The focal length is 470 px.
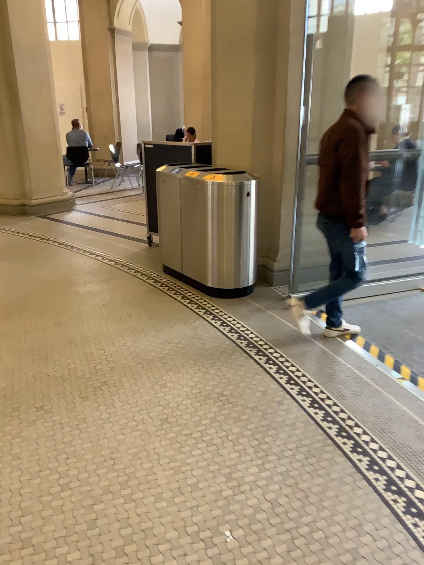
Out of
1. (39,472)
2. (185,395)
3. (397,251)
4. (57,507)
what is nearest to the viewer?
(57,507)

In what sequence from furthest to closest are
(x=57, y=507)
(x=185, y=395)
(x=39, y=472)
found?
(x=185, y=395)
(x=39, y=472)
(x=57, y=507)

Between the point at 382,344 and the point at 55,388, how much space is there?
2.12 m

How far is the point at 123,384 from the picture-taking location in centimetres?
274

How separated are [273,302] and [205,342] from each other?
2.97ft

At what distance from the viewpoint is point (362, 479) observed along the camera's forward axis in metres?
2.03

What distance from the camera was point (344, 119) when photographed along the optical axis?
285cm

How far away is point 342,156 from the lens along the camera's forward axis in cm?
278

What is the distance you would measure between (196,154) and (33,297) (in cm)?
211

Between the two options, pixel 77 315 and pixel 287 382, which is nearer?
pixel 287 382

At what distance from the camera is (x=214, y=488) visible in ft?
6.52

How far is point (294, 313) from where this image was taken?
12.0 ft

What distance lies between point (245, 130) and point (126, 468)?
118 inches

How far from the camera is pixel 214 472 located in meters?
2.07

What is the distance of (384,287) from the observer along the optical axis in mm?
4137

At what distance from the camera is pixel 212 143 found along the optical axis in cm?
458

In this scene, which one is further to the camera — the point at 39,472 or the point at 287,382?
the point at 287,382

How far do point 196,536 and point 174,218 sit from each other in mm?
2814

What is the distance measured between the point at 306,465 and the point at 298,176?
2.60 m

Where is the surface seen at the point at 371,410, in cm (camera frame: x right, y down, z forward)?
(83, 68, 248)

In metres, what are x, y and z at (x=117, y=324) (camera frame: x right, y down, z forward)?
(-0.71, 0.33, 3.51)

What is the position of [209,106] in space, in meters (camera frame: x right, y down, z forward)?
(-0.03, -1.66, 4.47)

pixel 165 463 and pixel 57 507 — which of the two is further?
pixel 165 463
